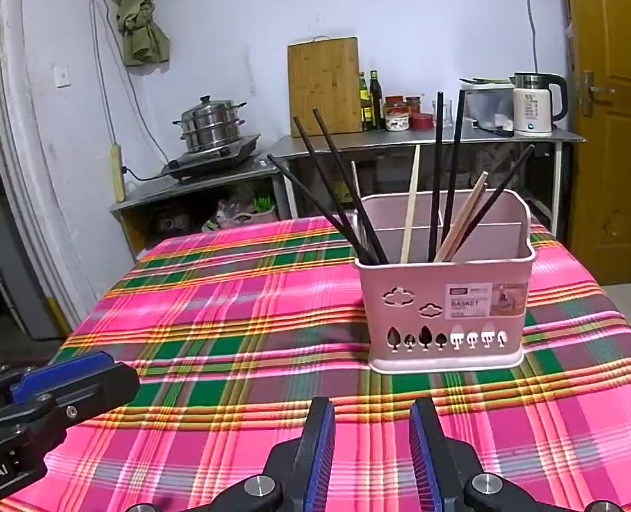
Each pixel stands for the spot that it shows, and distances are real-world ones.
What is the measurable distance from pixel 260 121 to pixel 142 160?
0.582 meters

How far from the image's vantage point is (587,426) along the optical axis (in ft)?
0.776

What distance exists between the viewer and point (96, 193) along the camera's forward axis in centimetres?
139.4

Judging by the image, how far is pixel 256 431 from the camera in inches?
12.34

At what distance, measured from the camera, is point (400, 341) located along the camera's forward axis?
338 mm

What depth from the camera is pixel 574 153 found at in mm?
1301

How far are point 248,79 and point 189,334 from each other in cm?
155.3

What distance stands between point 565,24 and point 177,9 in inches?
71.54

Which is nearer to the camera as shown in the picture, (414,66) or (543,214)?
(543,214)

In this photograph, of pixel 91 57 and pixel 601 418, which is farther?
pixel 91 57

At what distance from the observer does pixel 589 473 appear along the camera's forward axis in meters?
0.200

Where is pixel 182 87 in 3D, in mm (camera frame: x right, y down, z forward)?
(-665, -839, 1744)

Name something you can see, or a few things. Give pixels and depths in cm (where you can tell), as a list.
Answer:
- white electric kettle (538, 104): 115.4 cm
- wooden cutting board (323, 88): 163.5 cm
- pale pink plastic utensil basket (445, 308): 31.1 cm
- steel counter (410, 142)
- steel steamer pot (211, 126): 149.3 cm
- yellow-brown wooden door (628, 75): 109.2 cm

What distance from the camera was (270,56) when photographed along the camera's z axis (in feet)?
5.419

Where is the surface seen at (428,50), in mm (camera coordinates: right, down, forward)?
(463, -936, 1544)

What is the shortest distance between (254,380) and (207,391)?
0.165 ft

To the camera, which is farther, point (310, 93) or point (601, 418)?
point (310, 93)

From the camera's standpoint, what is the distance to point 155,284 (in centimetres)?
63.4
